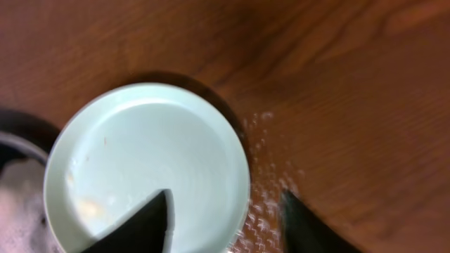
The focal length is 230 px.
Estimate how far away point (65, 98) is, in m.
0.252
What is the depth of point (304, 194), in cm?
22.0
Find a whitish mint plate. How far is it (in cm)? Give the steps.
Pixel: (146, 169)
Edges: (46, 167), (248, 167)
Apparent span = 248 - 46 = 202 px
True span ~ 21.1 cm
Distance from the camera = focal length * true span / apparent span = 230 * 21.1 / 202 = 24.0 cm
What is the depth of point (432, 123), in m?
0.209
